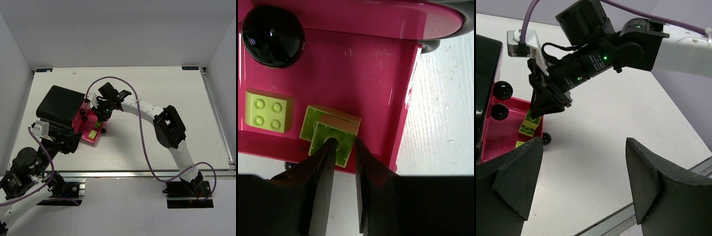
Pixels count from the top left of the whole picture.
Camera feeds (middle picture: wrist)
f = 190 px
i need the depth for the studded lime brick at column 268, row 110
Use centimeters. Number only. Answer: 17.4
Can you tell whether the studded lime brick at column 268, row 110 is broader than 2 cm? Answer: yes
